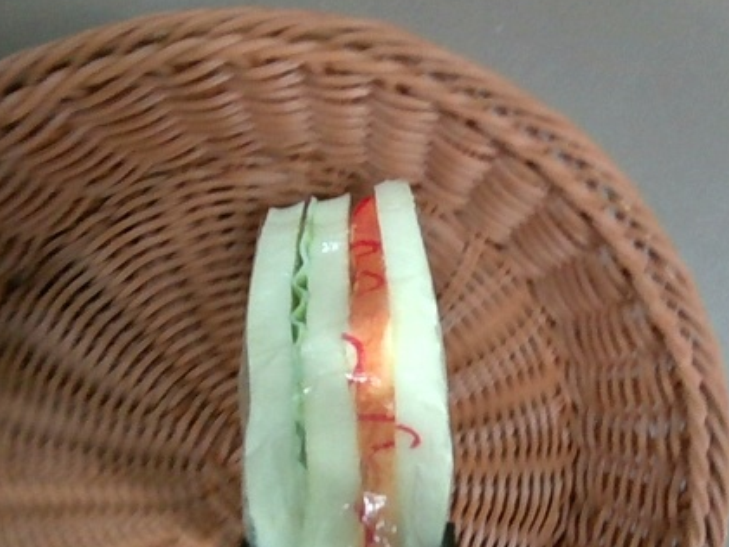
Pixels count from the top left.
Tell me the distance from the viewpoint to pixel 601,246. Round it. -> About 20 cm.
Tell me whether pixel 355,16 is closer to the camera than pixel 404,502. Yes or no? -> No.
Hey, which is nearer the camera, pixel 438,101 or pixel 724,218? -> Pixel 438,101.
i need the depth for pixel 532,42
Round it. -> About 24 cm.
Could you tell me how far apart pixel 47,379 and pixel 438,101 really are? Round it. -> About 16 cm.
